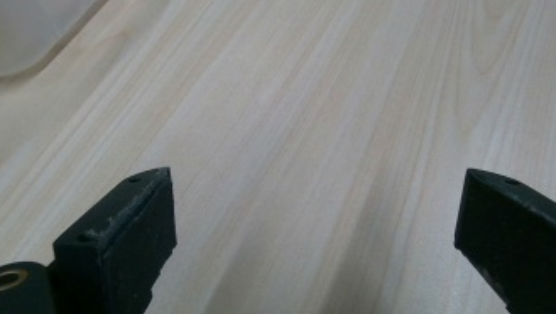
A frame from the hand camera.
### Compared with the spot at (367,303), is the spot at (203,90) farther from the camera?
Yep.

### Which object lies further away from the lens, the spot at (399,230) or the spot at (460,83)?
The spot at (460,83).

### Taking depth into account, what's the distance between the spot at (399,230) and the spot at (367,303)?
0.030 metres.

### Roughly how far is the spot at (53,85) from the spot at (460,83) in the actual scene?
0.188 metres.

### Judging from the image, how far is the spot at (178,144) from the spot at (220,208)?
0.034 metres.

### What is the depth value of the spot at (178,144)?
0.152 metres.

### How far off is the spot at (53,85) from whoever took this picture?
0.166 metres.

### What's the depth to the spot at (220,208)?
0.139 metres.

